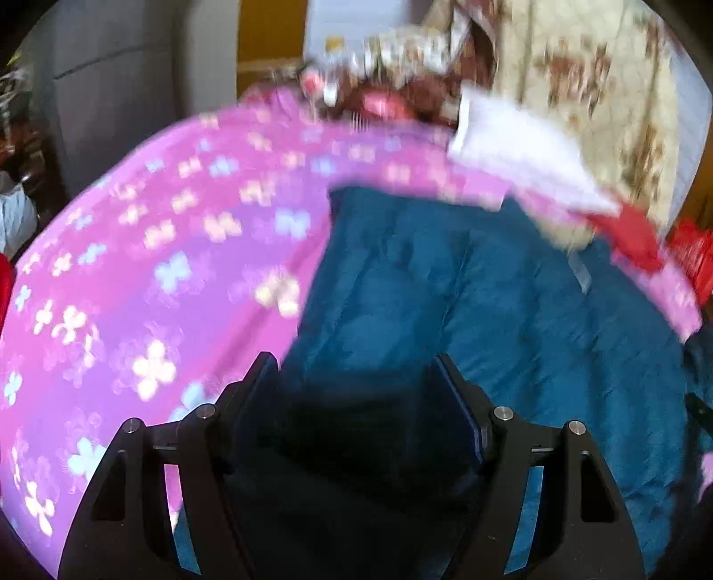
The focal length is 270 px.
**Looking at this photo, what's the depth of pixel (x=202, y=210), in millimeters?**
261 millimeters.

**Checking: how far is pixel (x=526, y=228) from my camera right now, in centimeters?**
26.6 centimeters.

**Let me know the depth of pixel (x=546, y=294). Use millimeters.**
162 millimeters.

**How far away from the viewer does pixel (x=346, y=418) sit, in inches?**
4.6 inches.

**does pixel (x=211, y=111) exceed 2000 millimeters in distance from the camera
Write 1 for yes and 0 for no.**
0

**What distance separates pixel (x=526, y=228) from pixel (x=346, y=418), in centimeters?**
28.4 centimeters.

